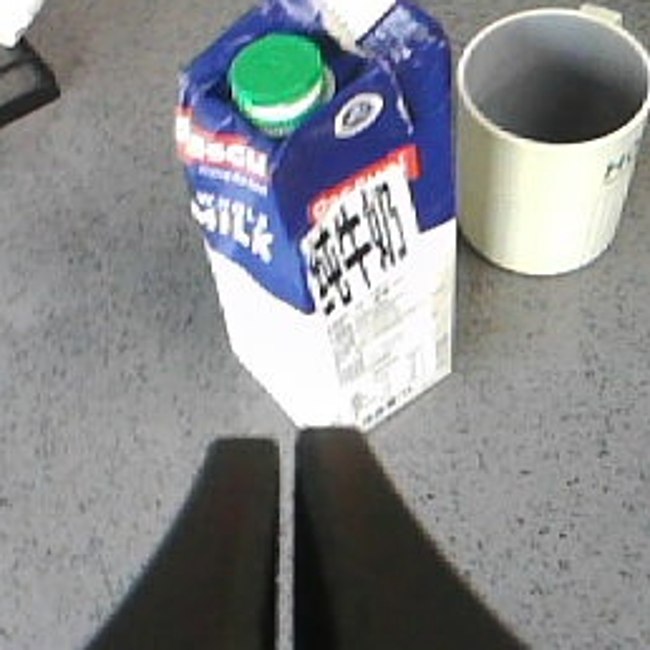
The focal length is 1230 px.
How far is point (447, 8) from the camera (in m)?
0.70
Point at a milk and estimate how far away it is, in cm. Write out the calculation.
Position in the image: (323, 228)
Endpoints: (188, 191), (458, 184)
Span in pixels = sqrt((458 - 188)^2 + (191 - 184)^2) = 270 px
Real span ≈ 9.8 cm
Depth = focal length * real span / span in pixels = 1230 * 9.8 / 270 = 44.6 cm
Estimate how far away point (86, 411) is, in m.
0.55
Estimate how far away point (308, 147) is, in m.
0.40
